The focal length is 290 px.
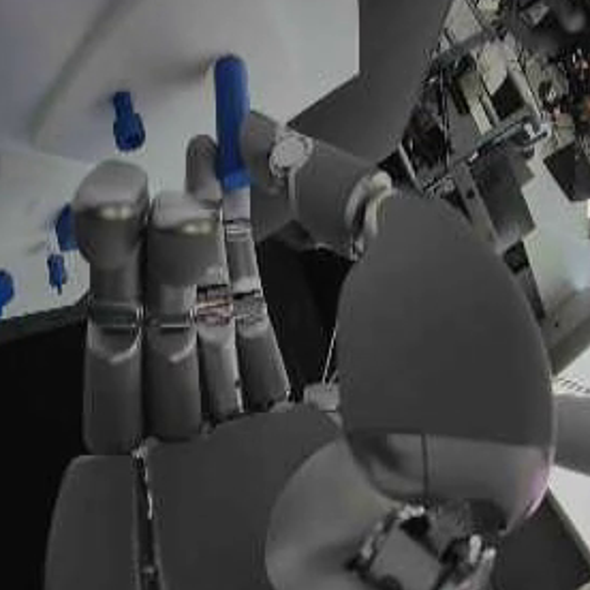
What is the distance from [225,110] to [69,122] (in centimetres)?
7.0

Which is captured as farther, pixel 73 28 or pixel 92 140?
pixel 92 140

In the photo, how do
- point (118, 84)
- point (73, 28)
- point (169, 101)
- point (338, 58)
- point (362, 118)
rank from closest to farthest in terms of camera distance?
point (73, 28)
point (118, 84)
point (169, 101)
point (338, 58)
point (362, 118)

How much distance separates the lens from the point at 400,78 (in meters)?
0.24

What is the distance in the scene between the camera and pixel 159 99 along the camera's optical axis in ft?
0.37

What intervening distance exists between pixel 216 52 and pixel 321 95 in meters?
0.12

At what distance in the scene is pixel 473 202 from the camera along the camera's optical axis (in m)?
1.01

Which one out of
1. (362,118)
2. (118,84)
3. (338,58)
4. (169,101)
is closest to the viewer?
(118,84)

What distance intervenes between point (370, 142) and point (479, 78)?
1.03 metres

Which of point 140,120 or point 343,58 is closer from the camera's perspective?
point 140,120

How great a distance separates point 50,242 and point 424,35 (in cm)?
33.0

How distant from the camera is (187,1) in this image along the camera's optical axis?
0.247 ft

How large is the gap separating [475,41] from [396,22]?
112.0 cm

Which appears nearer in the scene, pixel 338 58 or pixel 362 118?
pixel 338 58

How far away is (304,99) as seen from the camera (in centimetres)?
19.5

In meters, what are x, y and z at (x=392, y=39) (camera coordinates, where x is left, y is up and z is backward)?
(-0.077, 0.155, -0.176)

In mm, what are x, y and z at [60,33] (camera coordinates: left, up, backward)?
(80, 67, -59)

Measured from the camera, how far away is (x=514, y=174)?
40.79 inches

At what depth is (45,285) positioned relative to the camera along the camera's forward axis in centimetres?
21.5

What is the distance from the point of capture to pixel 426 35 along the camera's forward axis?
0.19m

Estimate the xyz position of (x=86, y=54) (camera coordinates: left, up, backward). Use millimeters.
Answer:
(76, 66, -71)

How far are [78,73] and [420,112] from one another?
124.8cm

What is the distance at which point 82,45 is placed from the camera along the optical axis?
0.07 m
